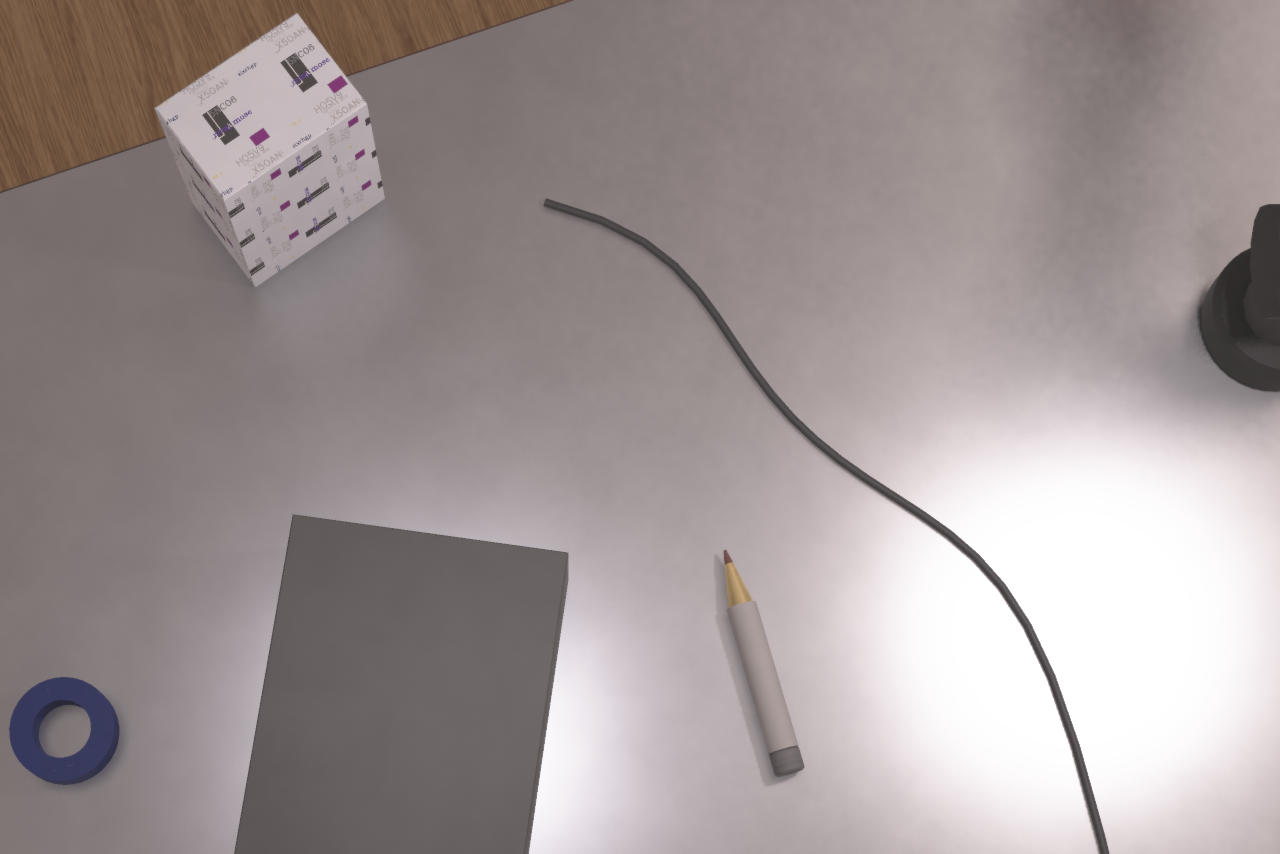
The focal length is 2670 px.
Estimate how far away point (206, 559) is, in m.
1.52
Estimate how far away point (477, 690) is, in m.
1.42
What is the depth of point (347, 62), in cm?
247.3
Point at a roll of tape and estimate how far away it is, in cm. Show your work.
Location: (38, 710)
Edges: (26, 693), (102, 769)
Apparent size = √((102 - 26)² + (769 - 693)²) = 107 px
True size ≈ 6.1 cm
Distance = focal length × true size / apparent size = 2670 × 6.1 / 107 = 152.2 cm
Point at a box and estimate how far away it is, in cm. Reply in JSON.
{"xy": [274, 149], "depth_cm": 142.1}
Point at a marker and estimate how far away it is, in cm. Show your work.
Location: (761, 675)
Edges: (724, 550), (790, 773)
Apparent size = √((790 - 724)² + (773 - 550)²) = 233 px
True size ≈ 13.2 cm
Distance = focal length × true size / apparent size = 2670 × 13.2 / 233 = 151.3 cm
